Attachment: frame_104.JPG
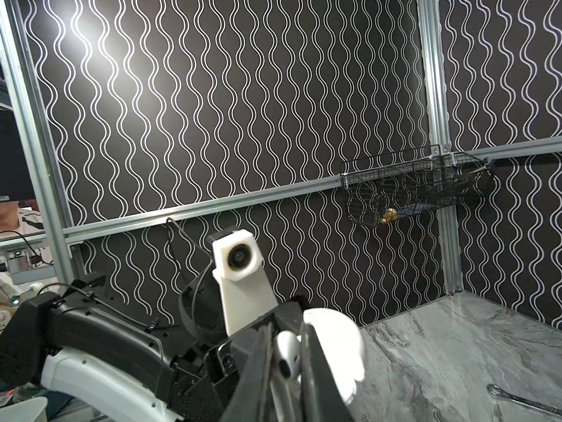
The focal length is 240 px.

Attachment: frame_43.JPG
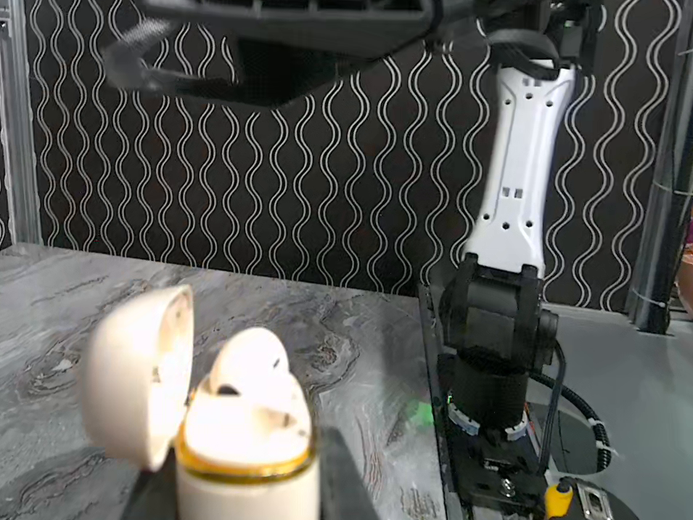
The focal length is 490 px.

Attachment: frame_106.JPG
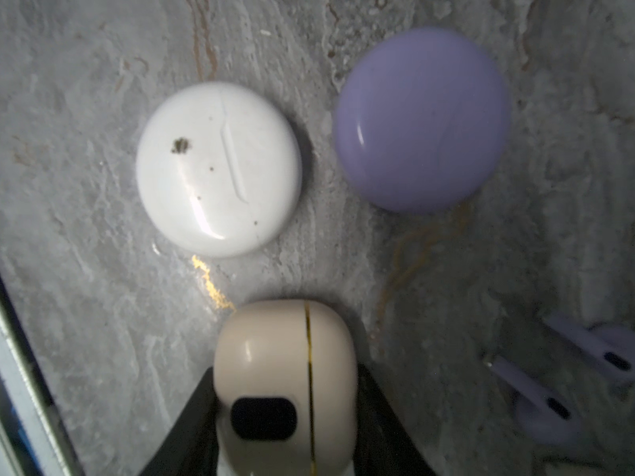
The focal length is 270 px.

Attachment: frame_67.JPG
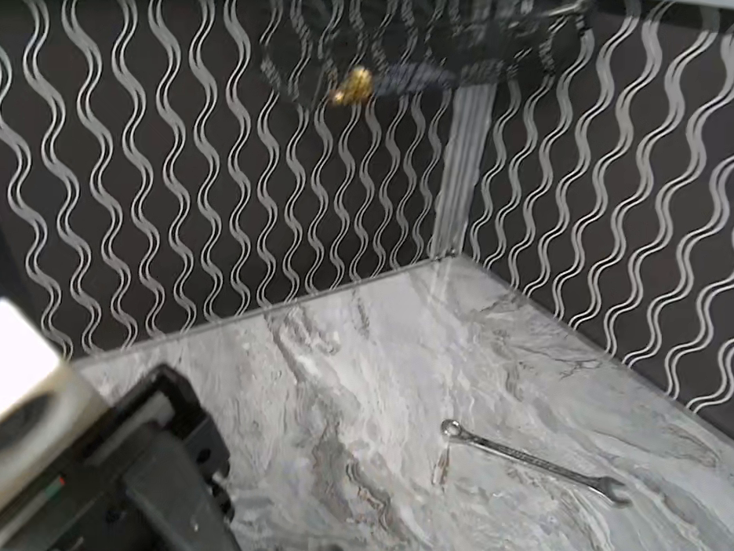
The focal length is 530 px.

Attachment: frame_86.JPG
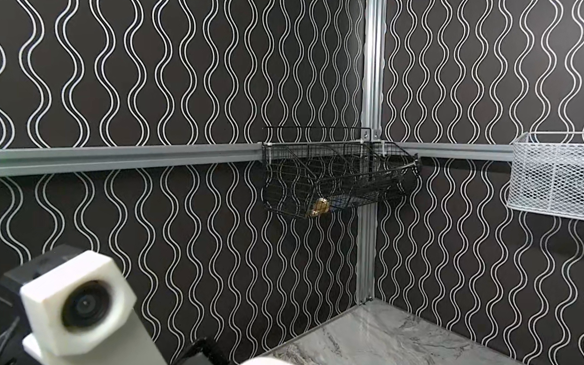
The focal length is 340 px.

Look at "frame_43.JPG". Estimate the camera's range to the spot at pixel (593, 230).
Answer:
about 30.2 inches
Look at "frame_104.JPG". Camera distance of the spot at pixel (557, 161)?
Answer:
about 19.6 inches
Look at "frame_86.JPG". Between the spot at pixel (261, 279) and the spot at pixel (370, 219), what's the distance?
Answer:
about 14.3 inches
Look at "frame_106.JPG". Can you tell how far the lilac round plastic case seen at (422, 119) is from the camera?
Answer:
about 3.0 inches
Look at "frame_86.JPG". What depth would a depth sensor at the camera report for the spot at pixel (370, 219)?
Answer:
about 36.9 inches
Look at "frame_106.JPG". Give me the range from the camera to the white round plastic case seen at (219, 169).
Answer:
about 2.8 inches
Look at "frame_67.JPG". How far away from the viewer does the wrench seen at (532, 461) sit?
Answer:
about 21.7 inches
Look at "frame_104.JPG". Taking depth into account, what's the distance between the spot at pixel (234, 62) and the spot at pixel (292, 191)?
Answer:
about 13.0 inches
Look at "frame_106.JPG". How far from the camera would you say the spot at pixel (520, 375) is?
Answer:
about 3.9 inches
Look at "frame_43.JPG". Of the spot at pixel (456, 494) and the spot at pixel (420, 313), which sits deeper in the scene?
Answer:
the spot at pixel (420, 313)
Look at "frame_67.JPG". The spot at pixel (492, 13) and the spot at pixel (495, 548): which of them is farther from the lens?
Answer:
the spot at pixel (492, 13)
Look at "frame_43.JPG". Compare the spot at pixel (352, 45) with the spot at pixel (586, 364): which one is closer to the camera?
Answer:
the spot at pixel (352, 45)
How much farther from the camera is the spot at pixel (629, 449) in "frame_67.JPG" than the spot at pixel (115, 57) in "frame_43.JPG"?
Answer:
16.0 inches
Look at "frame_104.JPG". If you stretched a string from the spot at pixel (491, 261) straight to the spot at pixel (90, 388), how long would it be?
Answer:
about 36.5 inches
